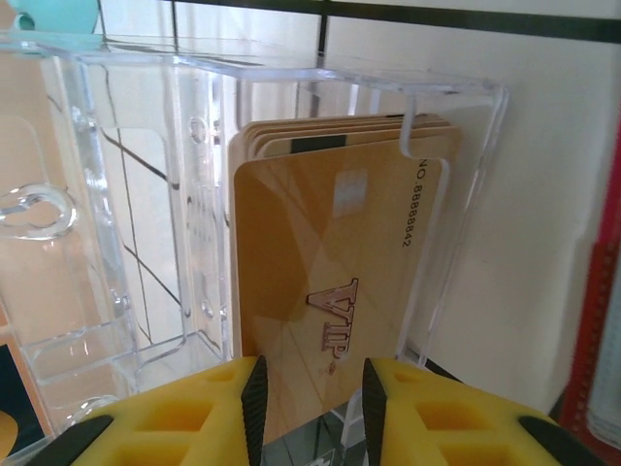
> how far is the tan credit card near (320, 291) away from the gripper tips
0.020 meters
